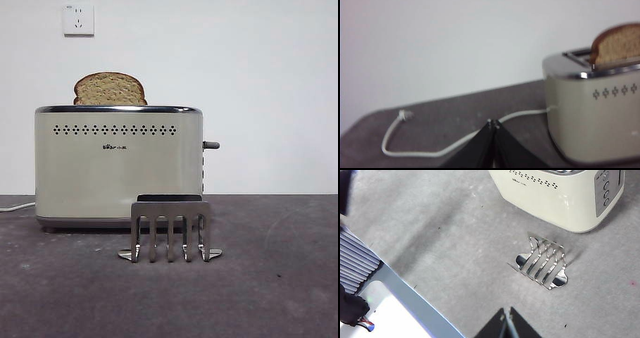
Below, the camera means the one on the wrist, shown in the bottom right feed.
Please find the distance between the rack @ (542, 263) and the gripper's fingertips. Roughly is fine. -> 37 cm
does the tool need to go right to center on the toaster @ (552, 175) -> yes
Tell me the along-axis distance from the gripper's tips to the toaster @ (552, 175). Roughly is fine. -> 27 cm
